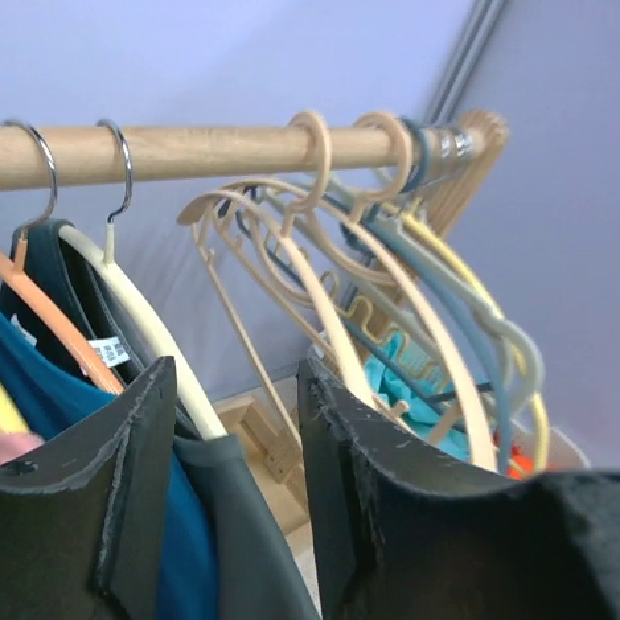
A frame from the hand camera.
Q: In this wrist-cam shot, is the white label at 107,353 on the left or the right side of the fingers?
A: Left.
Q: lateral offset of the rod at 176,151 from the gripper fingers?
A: 1.3 in to the left.
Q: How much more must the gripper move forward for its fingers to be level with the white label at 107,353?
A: 3.5 in.
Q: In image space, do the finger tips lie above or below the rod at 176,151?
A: Below.
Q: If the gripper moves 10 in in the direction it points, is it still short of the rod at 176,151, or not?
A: No.
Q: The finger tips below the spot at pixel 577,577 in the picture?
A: No.
